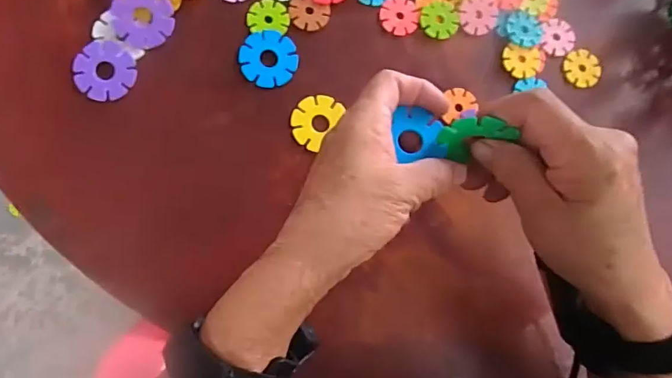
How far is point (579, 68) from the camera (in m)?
0.387
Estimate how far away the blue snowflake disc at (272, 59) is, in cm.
35.4
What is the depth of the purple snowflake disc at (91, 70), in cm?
33.7
